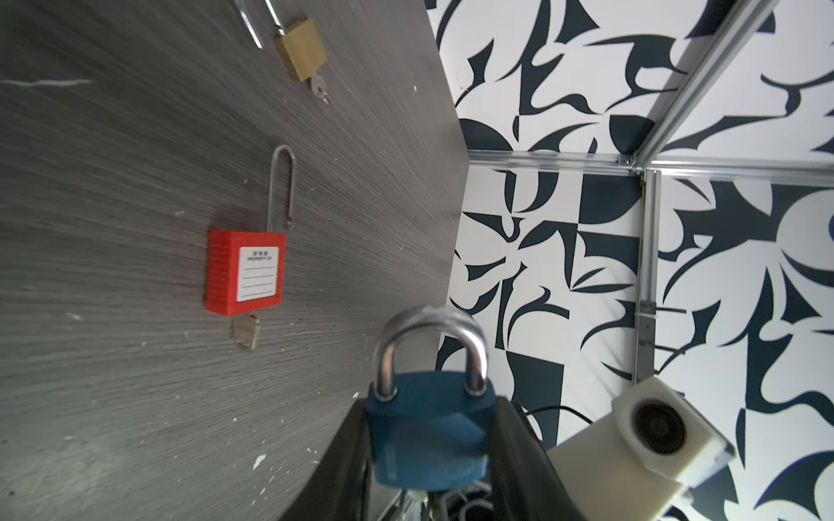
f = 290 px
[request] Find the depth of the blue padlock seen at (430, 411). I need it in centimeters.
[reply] 8.2 cm
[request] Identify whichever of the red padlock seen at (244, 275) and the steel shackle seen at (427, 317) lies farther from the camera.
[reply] the red padlock
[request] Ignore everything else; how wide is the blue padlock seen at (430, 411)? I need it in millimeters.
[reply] 37 mm
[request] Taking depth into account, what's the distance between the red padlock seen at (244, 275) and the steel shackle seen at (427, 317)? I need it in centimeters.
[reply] 14.5 cm
